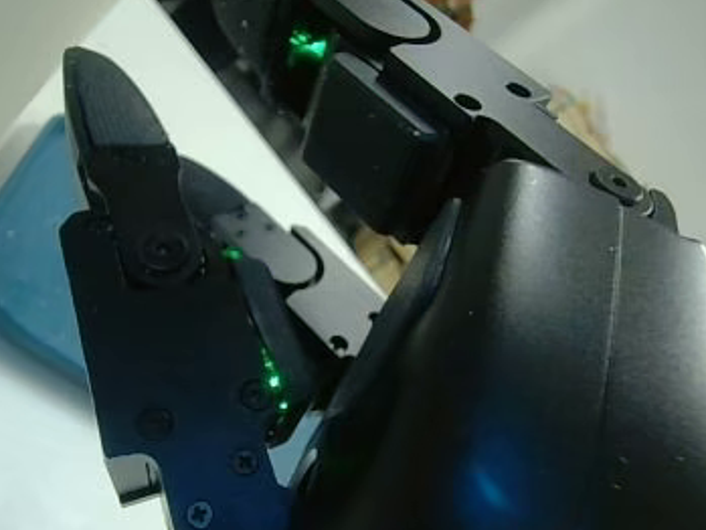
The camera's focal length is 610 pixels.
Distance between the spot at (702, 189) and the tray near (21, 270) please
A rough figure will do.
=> 373 cm
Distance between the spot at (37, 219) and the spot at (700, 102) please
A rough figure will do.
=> 373 cm
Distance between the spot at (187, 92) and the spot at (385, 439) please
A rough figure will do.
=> 54 cm
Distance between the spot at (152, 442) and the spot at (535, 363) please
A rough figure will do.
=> 4 cm
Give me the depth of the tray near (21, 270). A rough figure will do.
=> 23 cm
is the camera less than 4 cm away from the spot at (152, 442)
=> no
